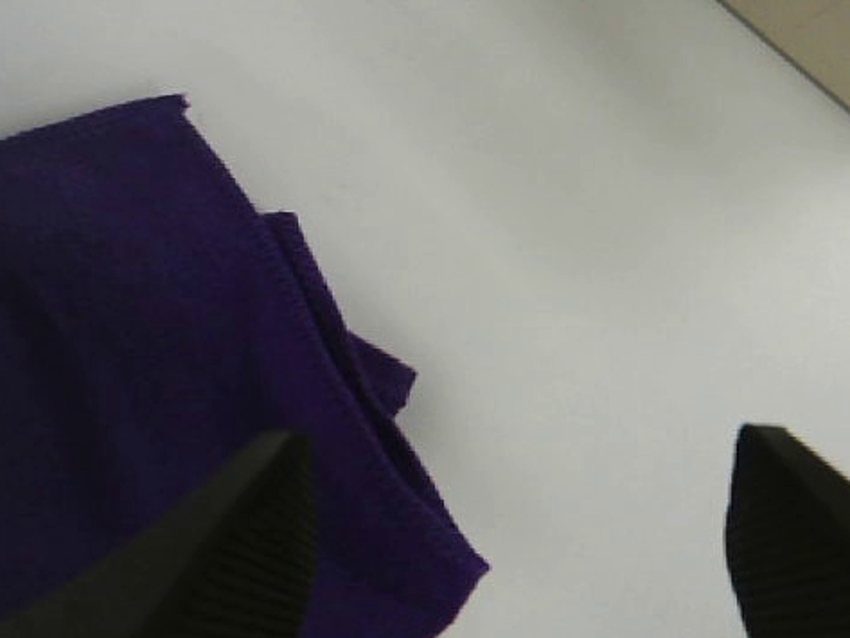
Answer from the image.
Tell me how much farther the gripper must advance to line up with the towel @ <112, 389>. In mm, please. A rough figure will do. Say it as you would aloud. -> eighty millimetres
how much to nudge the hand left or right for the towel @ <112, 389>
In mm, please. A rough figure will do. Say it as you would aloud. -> ninety-two millimetres left
